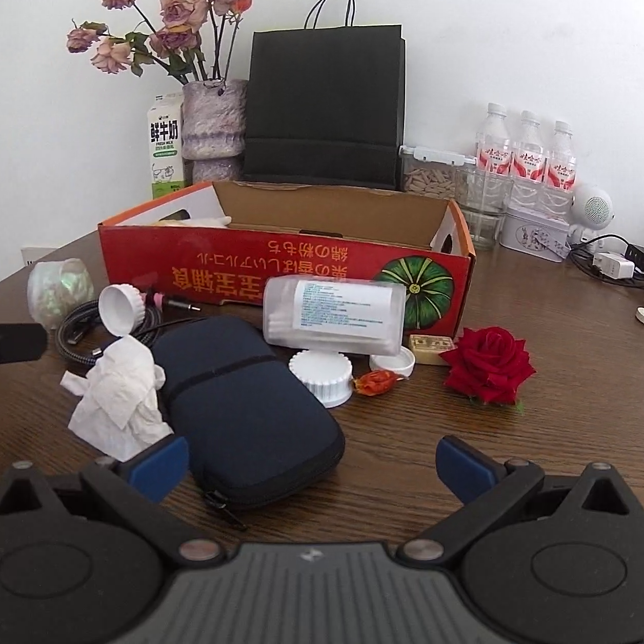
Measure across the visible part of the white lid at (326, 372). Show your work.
Actual span: about 4.0 cm
Edge pixels: (305, 350), (349, 397)
Span in the image = sqrt((349 - 305)^2 + (397 - 350)^2) = 64 px
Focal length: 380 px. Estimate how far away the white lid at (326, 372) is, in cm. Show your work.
Depth = focal length * actual span / span in the image = 380 * 4.0 / 64 = 23.8 cm
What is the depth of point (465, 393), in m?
0.232
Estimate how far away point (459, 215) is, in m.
0.347
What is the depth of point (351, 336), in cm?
22.1
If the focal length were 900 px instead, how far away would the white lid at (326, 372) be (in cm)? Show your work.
Depth = focal length * actual span / span in the image = 900 * 4.0 / 64 = 56.2 cm
